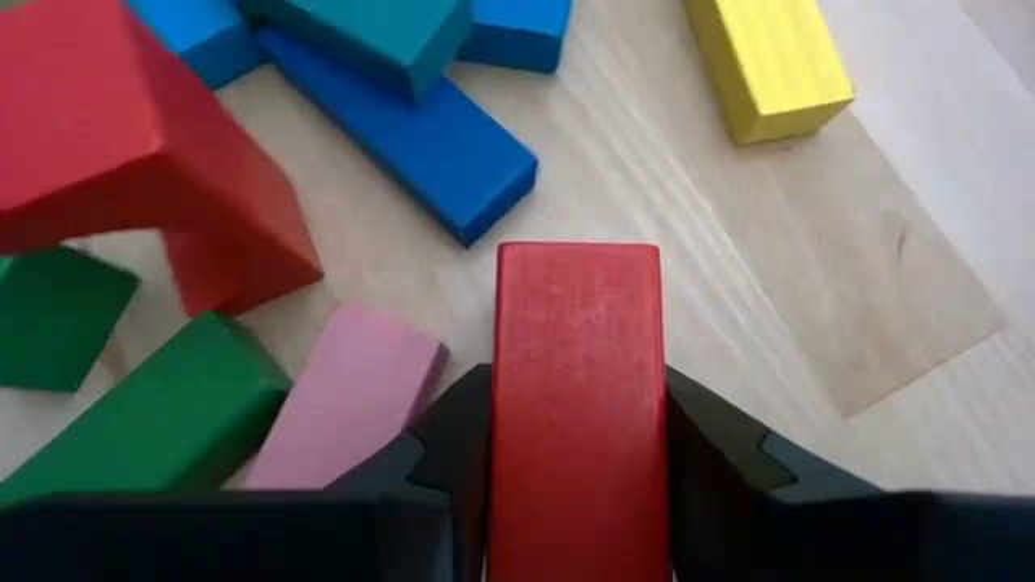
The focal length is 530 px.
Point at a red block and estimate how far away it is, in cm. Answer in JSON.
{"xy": [579, 493], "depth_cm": 8.4}
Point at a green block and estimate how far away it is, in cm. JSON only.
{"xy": [67, 293], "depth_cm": 10.8}
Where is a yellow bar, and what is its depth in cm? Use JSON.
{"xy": [781, 83], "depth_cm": 12.3}
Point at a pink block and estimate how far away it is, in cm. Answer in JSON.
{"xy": [367, 379], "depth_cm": 10.6}
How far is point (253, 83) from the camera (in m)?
0.137
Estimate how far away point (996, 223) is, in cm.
12.9
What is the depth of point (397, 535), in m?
0.044
